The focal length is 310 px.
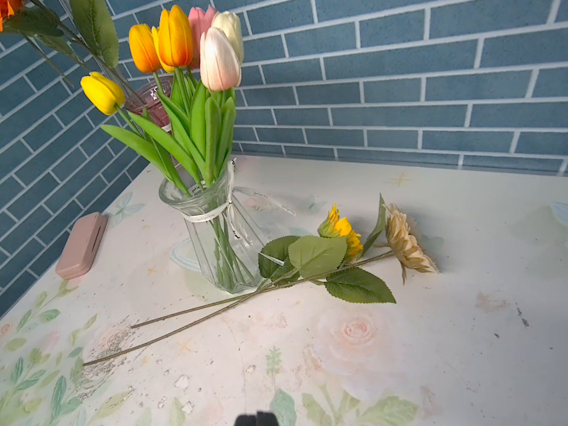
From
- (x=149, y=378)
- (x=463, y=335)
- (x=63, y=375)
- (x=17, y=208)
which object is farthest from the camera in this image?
(x=17, y=208)

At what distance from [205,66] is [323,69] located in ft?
1.059

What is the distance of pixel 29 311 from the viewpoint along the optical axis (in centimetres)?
56.8

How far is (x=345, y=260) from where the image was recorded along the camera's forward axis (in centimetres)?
44.9

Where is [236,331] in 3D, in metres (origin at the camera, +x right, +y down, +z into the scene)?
(-0.069, 0.161, 0.432)

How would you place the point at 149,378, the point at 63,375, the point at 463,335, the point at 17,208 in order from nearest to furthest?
1. the point at 463,335
2. the point at 149,378
3. the point at 63,375
4. the point at 17,208

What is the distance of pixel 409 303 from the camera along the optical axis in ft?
1.333

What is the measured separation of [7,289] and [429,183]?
89.0cm

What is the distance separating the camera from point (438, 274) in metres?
0.426

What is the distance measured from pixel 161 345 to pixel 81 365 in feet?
0.482

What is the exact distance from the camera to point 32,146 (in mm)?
648

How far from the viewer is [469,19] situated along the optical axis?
0.442 meters

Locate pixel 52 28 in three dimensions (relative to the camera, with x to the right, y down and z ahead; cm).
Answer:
(-27.1, -19.9, 35.8)

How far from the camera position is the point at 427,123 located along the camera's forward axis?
0.548 meters

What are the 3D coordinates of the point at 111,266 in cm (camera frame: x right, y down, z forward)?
(-35.7, 10.3, 59.8)

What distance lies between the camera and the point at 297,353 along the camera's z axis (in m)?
0.391

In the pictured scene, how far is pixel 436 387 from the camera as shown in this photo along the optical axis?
33.5 cm

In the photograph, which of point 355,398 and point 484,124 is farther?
point 484,124

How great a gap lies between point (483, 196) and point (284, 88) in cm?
36.8

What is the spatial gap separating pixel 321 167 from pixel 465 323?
360mm

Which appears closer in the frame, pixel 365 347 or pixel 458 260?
pixel 365 347

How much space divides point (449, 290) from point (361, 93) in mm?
322

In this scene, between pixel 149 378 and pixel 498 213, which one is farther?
pixel 498 213
